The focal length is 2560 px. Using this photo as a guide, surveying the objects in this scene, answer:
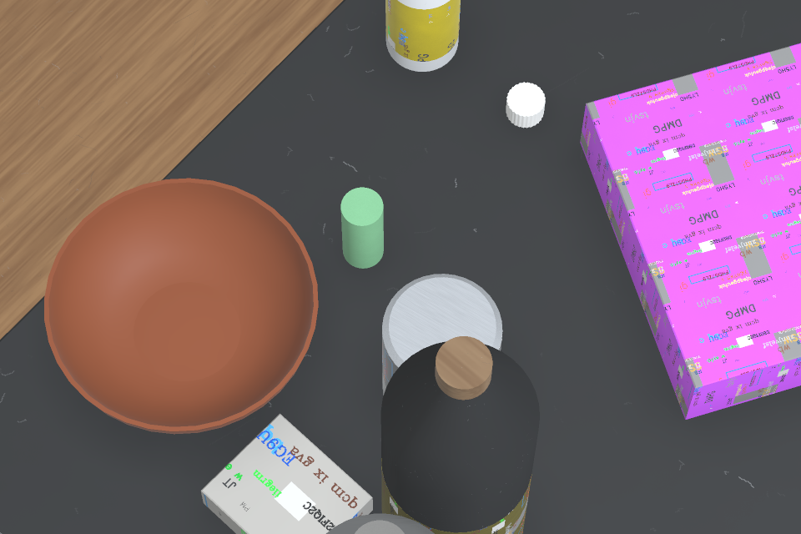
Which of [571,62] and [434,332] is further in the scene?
[571,62]

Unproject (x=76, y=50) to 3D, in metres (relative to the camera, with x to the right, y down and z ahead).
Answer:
(-0.344, -0.229, 2.712)

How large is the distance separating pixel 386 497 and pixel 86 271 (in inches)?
11.59

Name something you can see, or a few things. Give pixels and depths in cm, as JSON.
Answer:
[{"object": "bowl", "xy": [181, 305], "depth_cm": 168.8}, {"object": "box", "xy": [284, 486], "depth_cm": 161.4}]

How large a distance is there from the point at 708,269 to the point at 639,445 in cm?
12.3

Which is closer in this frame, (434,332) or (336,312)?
(434,332)

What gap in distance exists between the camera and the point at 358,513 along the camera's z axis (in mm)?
1611

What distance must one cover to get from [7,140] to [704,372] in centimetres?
123.4

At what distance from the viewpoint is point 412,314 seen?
61.86 inches

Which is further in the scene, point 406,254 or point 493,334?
point 406,254

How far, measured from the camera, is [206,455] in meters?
1.650

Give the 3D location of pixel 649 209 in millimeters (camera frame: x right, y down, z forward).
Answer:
(161, -38, 1655)

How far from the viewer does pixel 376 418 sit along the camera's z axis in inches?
65.39

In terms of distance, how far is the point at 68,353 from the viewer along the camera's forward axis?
1643mm

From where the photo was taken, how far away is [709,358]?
1.614 m

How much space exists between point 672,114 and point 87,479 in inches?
17.68

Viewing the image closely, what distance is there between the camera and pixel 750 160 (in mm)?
1669

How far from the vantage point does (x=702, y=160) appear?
1669 millimetres
